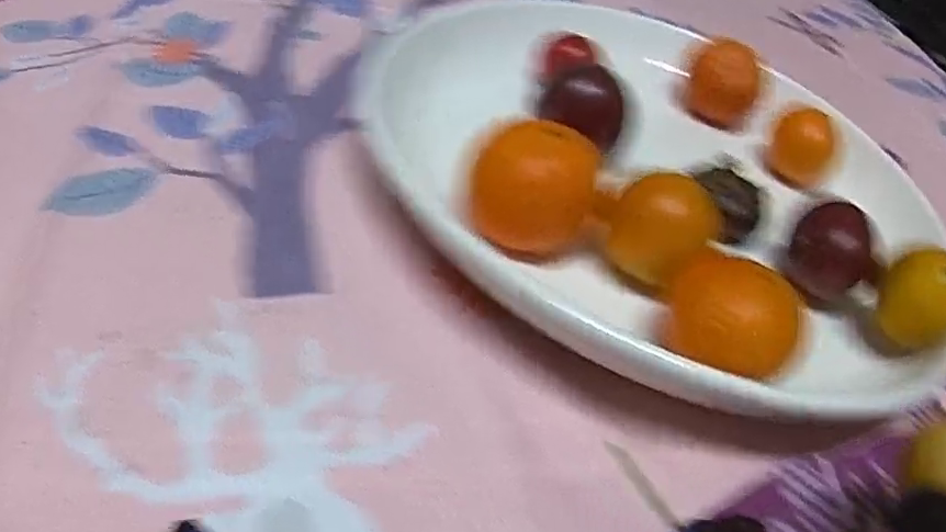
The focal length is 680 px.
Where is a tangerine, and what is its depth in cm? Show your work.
Position in the image: (531, 185)
Edges: (475, 162), (589, 211)
Size in pixels = √((589 - 475)² + (211 - 162)²) = 124 px
True size ≈ 3.7 cm
Depth = focal length × true size / size in pixels = 680 × 3.7 / 124 = 20.3 cm
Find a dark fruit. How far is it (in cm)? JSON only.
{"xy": [830, 255], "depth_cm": 20.4}
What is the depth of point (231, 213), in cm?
21.9
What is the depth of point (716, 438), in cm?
18.5
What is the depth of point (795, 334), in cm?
16.8
